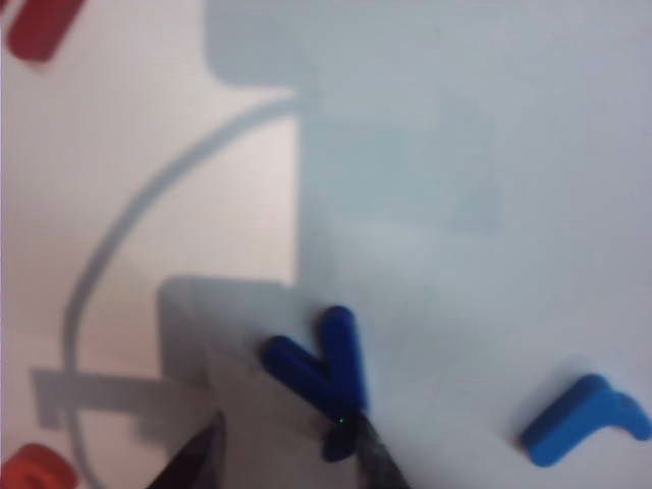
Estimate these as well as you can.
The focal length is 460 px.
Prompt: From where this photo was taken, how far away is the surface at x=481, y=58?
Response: 8.7 cm

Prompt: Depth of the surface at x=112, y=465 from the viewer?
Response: 12.3 cm

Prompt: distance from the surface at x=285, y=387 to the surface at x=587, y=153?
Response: 8.2 cm

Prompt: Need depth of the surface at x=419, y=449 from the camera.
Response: 11.1 cm

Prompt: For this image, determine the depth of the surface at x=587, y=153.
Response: 8.9 cm

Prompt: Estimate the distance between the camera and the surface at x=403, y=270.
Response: 9.9 cm

